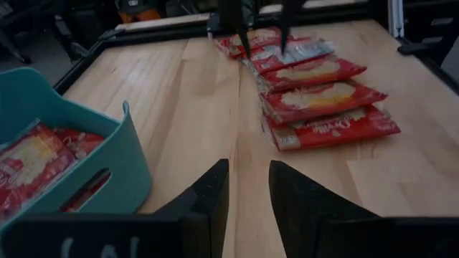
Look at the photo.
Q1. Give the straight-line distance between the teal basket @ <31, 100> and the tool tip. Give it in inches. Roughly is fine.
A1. Approximately 15 in

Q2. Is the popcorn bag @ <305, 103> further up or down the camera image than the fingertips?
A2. Up

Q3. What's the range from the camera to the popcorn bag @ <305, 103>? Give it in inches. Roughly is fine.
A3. Approximately 13 in

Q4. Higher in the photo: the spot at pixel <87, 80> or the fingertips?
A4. The spot at pixel <87, 80>

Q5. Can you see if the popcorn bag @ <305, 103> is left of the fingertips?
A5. No

